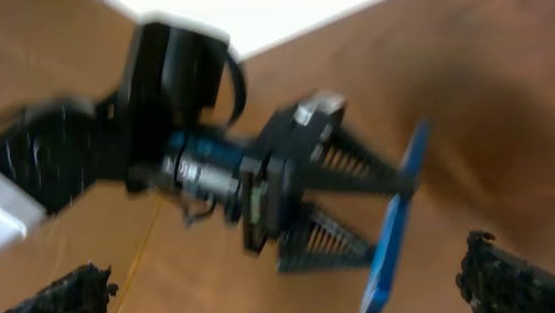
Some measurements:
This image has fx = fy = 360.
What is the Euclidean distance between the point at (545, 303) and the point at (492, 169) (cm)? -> 32.6 cm.
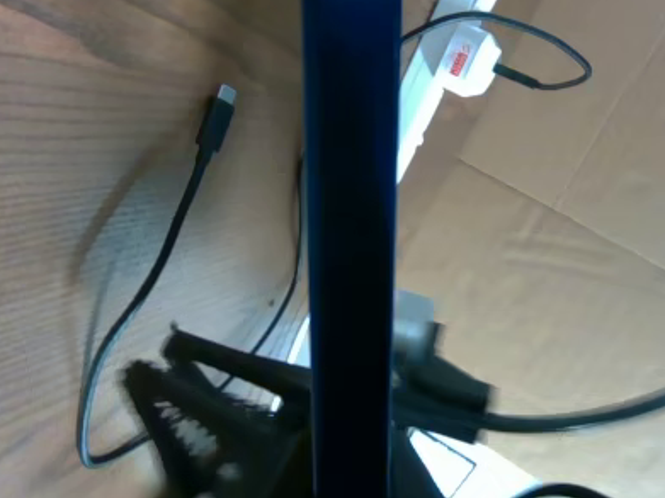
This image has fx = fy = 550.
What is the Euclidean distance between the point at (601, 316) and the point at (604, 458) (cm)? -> 23.7 cm.
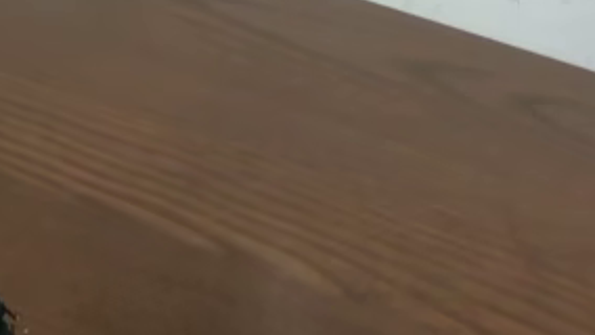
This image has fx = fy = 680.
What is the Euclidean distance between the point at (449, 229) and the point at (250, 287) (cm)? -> 12.5 cm.
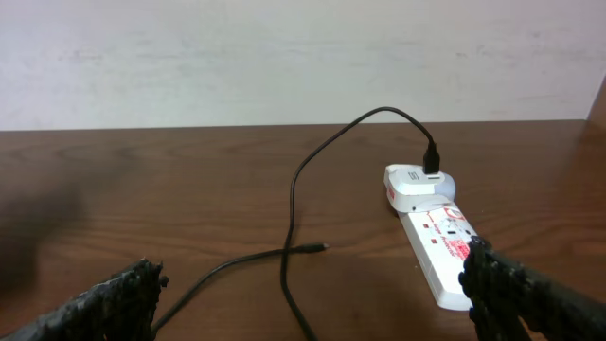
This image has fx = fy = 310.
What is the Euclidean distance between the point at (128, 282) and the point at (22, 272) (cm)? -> 33.5 cm.
